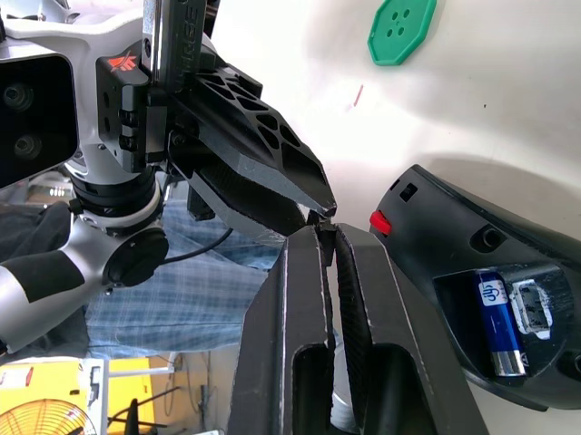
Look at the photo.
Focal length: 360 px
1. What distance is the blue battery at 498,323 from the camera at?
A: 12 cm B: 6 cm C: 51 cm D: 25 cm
A: 12 cm
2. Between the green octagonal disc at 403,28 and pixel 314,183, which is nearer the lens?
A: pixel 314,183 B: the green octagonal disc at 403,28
A: pixel 314,183
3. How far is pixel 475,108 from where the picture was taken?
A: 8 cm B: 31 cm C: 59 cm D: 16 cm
D: 16 cm
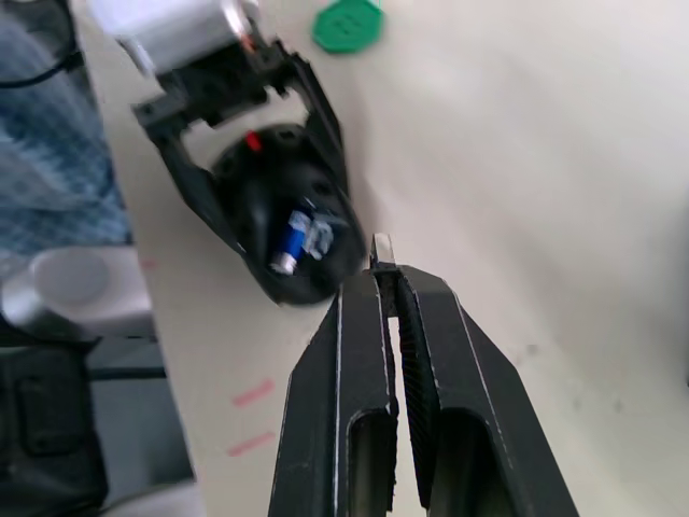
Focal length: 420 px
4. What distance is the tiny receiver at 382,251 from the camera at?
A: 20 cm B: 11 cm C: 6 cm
B: 11 cm
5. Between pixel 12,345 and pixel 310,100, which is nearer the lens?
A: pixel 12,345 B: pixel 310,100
B: pixel 310,100
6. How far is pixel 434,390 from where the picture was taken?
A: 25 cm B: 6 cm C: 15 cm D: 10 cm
B: 6 cm
